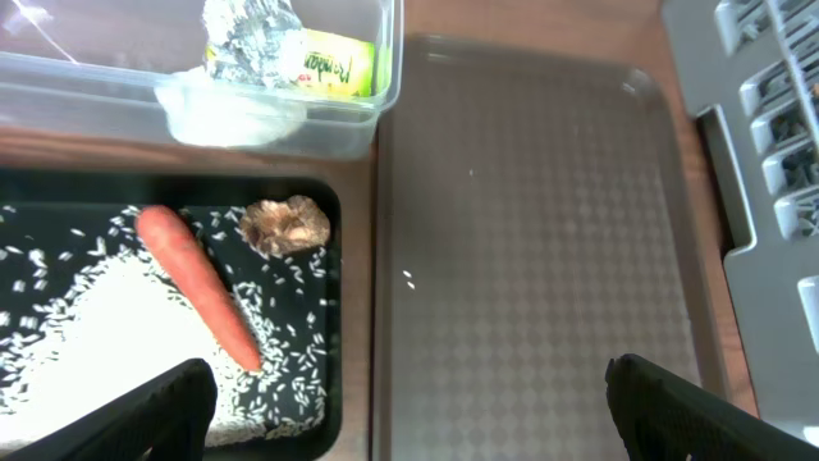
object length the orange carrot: 13 centimeters.
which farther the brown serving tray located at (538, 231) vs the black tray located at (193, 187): The brown serving tray.
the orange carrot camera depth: 28 centimeters.
